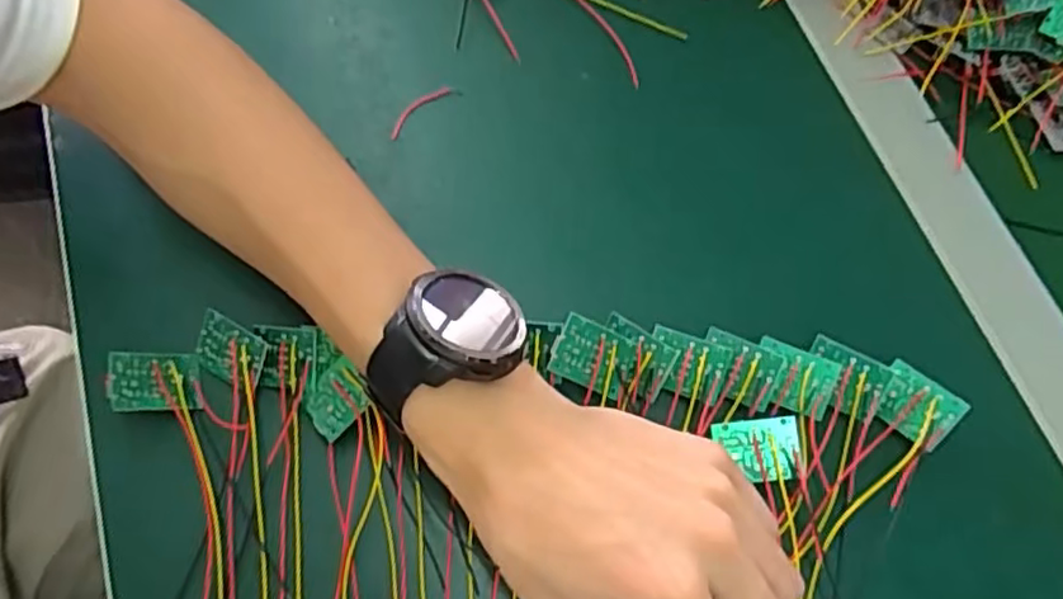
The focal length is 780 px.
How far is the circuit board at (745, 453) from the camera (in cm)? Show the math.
Edges: (711, 437), (798, 437)
Actual size ≈ 3.7 cm
Apparent size = 798 − 711 = 87 px
Distance from the camera = focal length × actual size ÷ apparent size = 780 × 3.7 ÷ 87 = 33.2 cm
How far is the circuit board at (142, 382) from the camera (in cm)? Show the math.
Edges: (105, 378), (197, 378)
Actual size ≈ 3.9 cm
Apparent size = 197 − 105 = 92 px
Distance from the camera = focal length × actual size ÷ apparent size = 780 × 3.9 ÷ 92 = 33.1 cm
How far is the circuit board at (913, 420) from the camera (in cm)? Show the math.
Edges: (888, 365), (963, 417)
Actual size ≈ 3.9 cm
Apparent size = √((963 − 888)² + (417 − 365)²) = 91 px
Distance from the camera = focal length × actual size ÷ apparent size = 780 × 3.9 ÷ 91 = 33.4 cm
